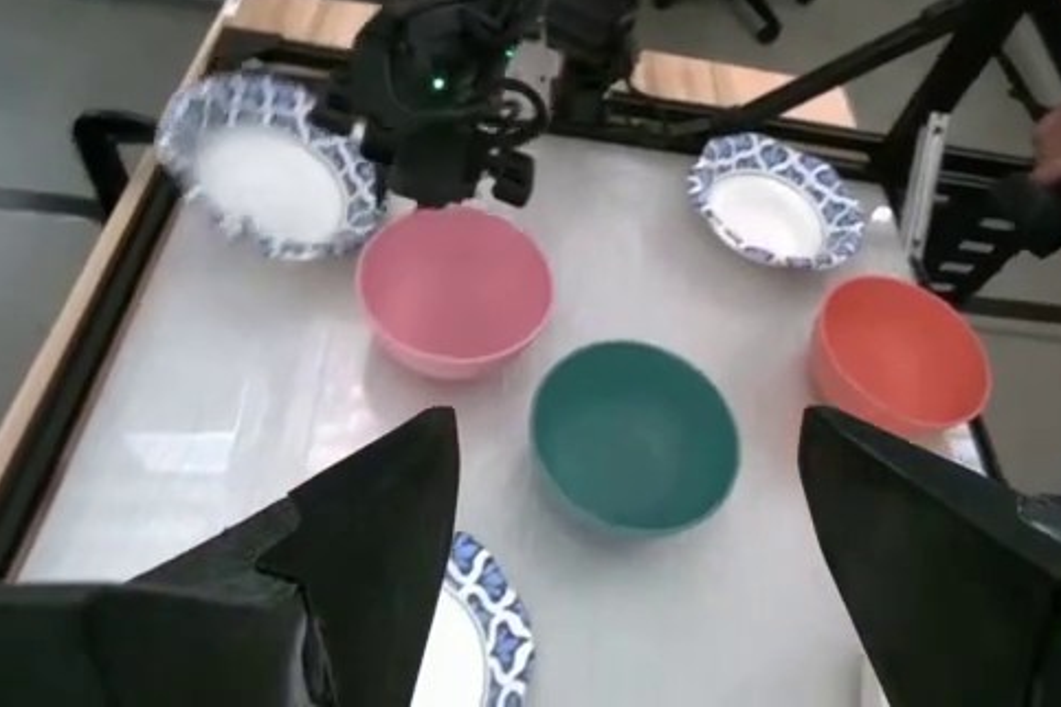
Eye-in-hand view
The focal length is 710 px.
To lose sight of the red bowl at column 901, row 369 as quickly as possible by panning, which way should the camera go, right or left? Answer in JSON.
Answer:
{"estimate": "left"}
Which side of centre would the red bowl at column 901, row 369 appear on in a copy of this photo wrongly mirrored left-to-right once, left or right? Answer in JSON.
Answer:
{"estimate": "left"}
